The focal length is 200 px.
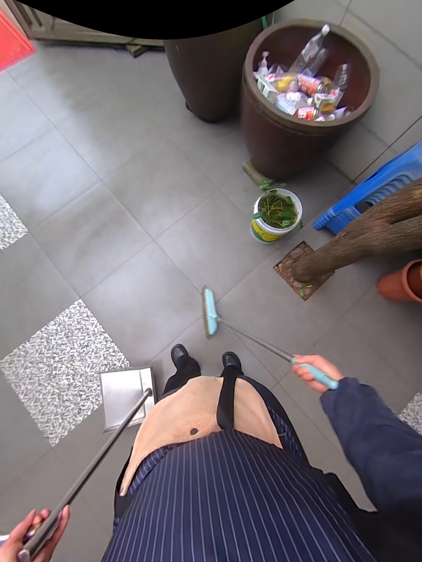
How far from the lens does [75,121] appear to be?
152.1cm

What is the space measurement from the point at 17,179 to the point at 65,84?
86.6cm

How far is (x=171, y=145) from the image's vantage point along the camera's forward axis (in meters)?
1.490

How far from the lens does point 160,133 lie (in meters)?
1.496

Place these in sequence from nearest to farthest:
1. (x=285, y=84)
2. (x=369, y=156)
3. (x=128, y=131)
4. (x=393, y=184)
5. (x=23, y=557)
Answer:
(x=23, y=557) < (x=393, y=184) < (x=285, y=84) < (x=369, y=156) < (x=128, y=131)

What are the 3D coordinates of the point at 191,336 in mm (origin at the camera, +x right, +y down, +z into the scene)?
(-119, 340, 1234)

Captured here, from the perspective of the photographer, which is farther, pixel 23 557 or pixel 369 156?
pixel 369 156

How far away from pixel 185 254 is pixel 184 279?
16.9 cm

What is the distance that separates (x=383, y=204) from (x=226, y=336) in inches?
36.64

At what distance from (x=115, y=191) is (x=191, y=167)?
561 millimetres

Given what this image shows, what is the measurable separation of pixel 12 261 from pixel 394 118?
7.874ft

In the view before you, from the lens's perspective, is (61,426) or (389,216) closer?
(389,216)

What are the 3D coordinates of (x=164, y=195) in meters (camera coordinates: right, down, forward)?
(-0.330, -0.606, 1.440)

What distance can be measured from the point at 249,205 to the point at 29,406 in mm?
1799

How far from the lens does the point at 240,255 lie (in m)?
1.327

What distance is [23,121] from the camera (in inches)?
59.53

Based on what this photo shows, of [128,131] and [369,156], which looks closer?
[369,156]

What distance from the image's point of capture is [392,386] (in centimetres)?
119.1

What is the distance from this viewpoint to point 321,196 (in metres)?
1.350

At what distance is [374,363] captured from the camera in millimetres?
1237

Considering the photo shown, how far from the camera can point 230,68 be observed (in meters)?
1.216

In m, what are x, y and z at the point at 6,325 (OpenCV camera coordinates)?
(-1.235, 0.271, 1.224)

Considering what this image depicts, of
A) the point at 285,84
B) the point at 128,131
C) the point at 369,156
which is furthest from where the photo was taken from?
the point at 128,131
